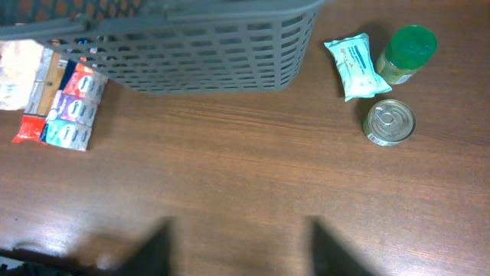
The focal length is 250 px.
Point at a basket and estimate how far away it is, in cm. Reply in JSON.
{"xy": [169, 47], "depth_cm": 30.9}
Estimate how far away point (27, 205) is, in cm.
53.4
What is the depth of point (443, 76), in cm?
44.8
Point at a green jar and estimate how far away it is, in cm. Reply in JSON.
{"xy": [410, 49], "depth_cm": 38.7}
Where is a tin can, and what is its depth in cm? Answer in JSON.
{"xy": [388, 123], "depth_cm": 41.6}
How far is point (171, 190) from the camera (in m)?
0.487
